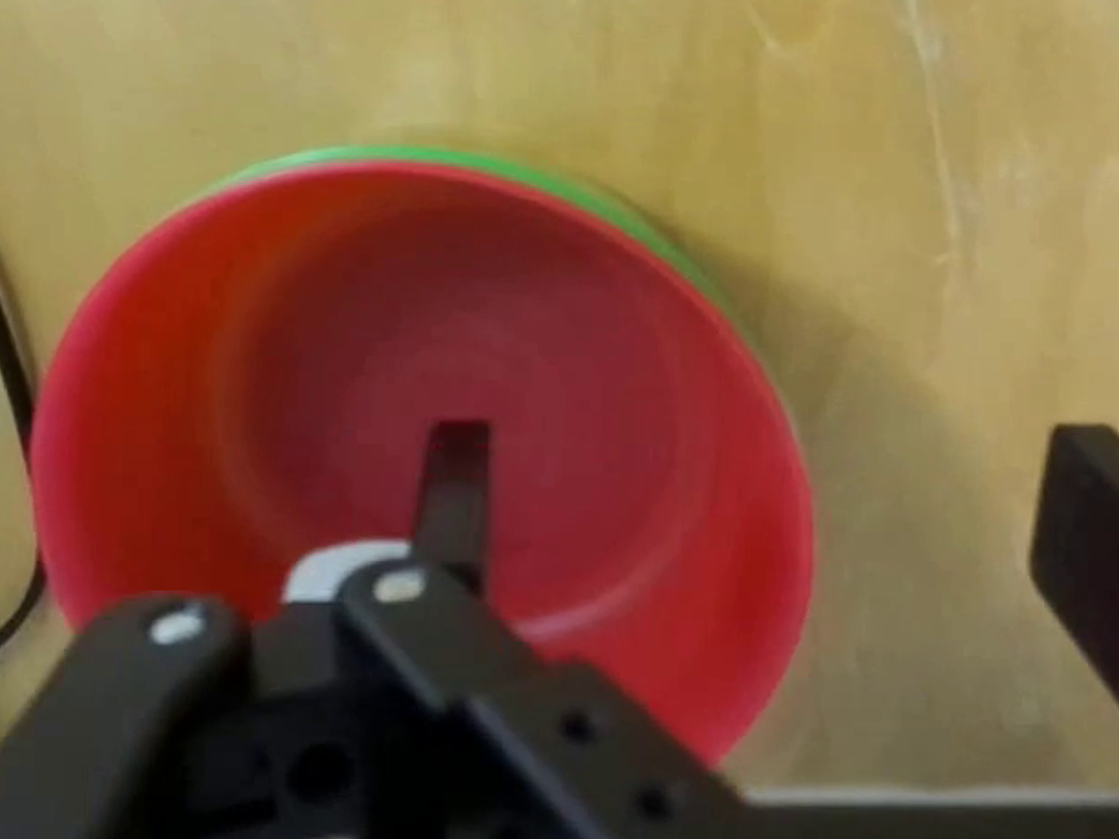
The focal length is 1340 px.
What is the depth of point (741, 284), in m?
0.236
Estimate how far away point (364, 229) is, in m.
0.232
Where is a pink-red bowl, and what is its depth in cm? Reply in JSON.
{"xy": [505, 344], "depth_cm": 23.8}
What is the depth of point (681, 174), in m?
0.230
